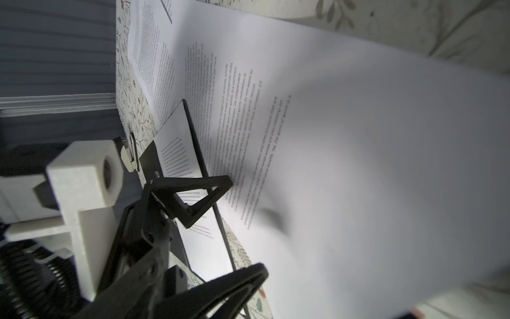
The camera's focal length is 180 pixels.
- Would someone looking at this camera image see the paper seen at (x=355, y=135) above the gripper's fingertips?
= yes
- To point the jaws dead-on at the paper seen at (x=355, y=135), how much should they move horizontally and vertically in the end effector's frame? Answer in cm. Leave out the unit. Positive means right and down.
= [6.0, -5.3]
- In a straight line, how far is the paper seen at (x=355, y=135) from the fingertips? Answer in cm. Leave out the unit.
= 8.5
